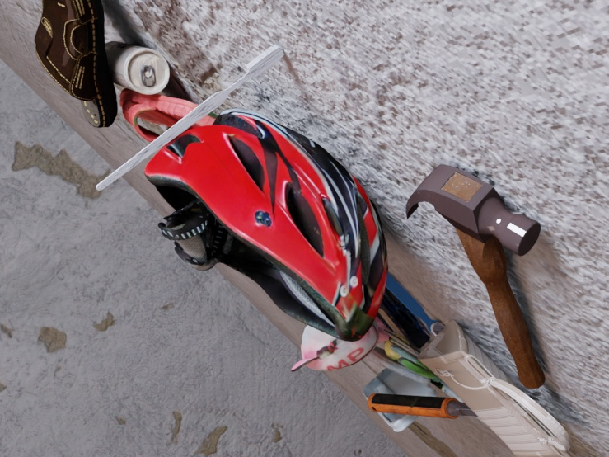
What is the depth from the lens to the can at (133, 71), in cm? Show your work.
Edges: (110, 67), (169, 68)
True span across the view ~ 7.4 cm
Span in the image = sqrt((169 - 110)**2 + (68 - 67)**2) = 59 px
Focal length ~ 760 px
Distance from the camera = focal length * true span / span in the image = 760 * 7.4 / 59 = 95.3 cm
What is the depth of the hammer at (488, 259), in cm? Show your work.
Edges: (415, 190), (544, 381)
True span across the view ~ 19.7 cm
Span in the image = sqrt((544 - 415)**2 + (381 - 190)**2) = 230 px
Distance from the camera = focal length * true span / span in the image = 760 * 19.7 / 230 = 65.1 cm
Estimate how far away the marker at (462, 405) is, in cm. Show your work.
Edges: (443, 385), (482, 421)
True span across the view ~ 8.4 cm
Span in the image = sqrt((482 - 443)**2 + (421 - 385)**2) = 53 px
Distance from the camera = focal length * true span / span in the image = 760 * 8.4 / 53 = 120.5 cm
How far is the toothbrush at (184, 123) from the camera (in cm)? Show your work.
Edges: (102, 190), (280, 48)
True span across the view ~ 17.7 cm
Span in the image = sqrt((280 - 102)**2 + (190 - 48)**2) = 228 px
Distance from the camera = focal length * true span / span in the image = 760 * 17.7 / 228 = 59.0 cm
